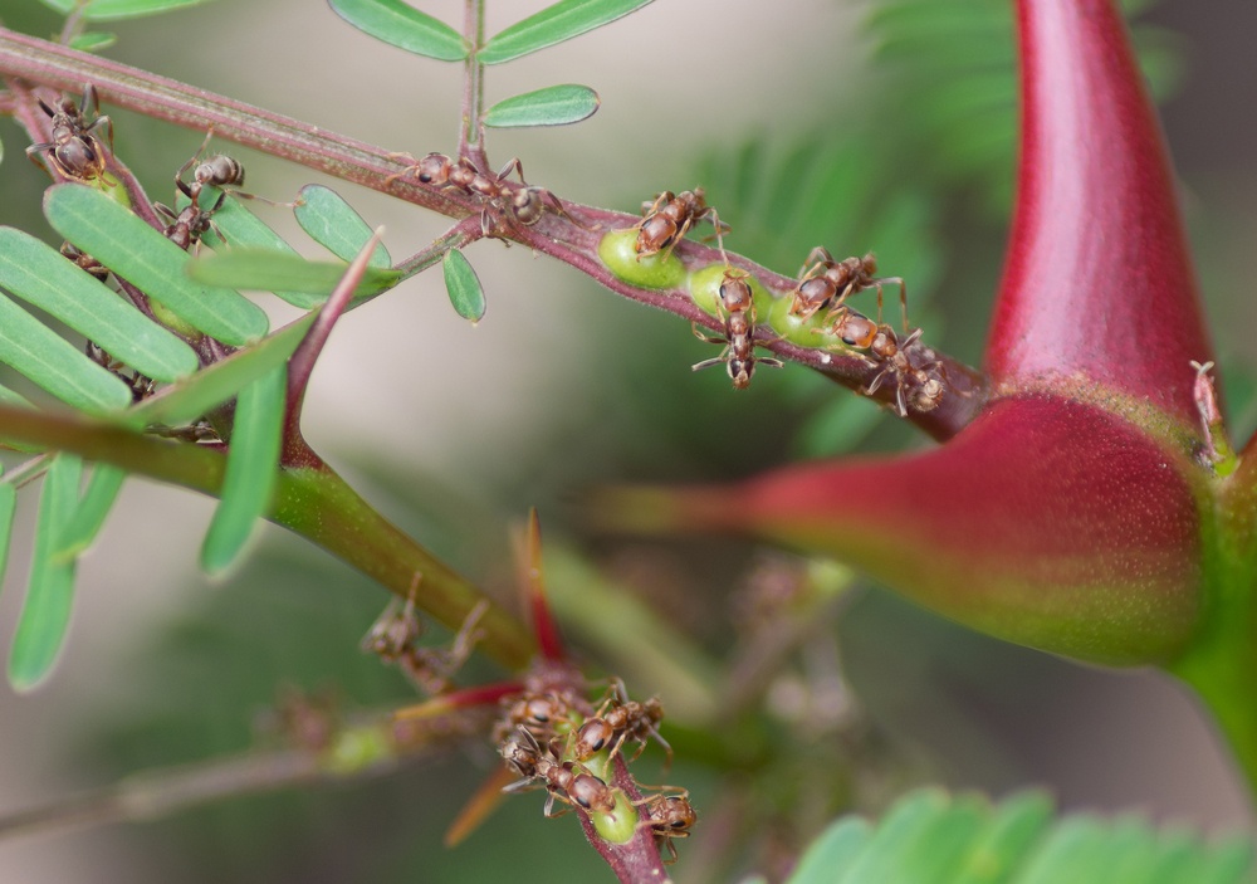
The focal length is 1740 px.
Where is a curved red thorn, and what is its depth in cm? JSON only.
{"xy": [991, 527], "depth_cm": 5.4}
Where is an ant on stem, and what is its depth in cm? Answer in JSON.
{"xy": [735, 331], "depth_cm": 5.6}
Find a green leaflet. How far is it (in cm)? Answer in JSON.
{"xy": [47, 580], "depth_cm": 5.4}
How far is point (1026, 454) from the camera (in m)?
0.055
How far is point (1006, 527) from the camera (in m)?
0.054
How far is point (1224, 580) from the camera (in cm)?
5.9
